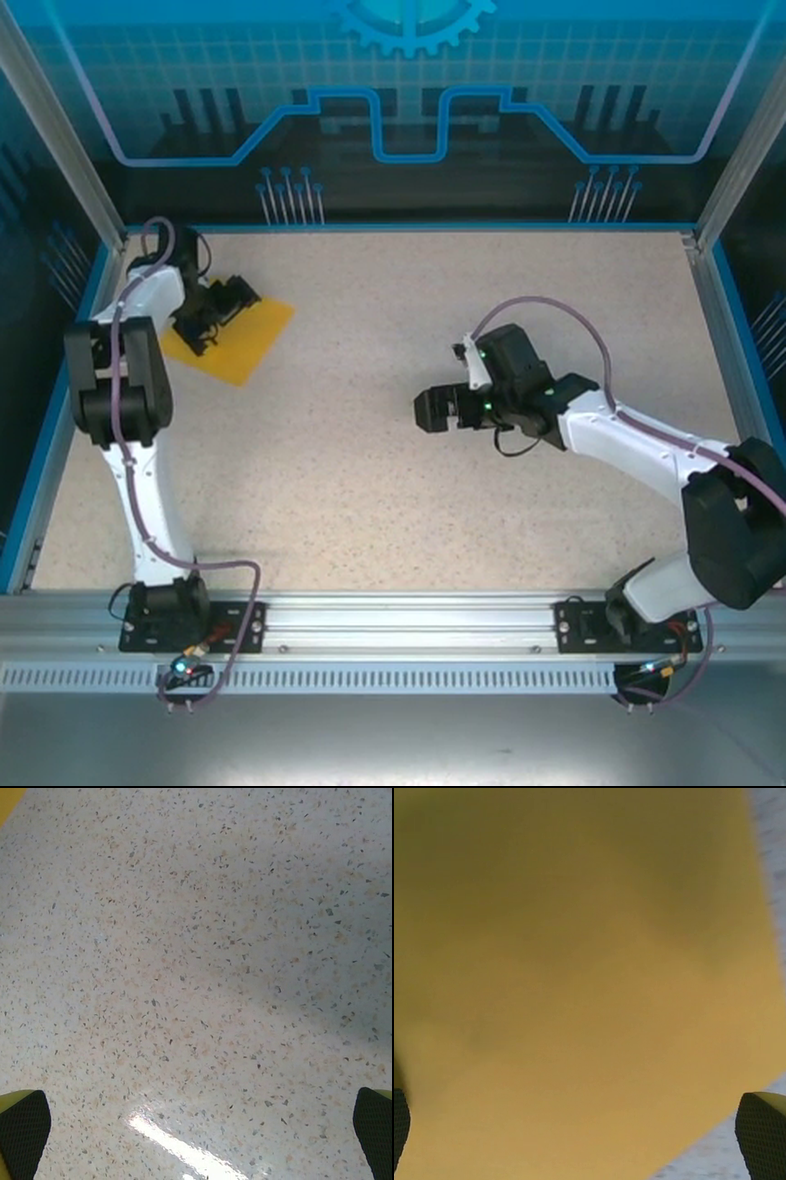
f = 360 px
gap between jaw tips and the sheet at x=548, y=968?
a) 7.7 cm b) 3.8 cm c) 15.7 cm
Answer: b) 3.8 cm
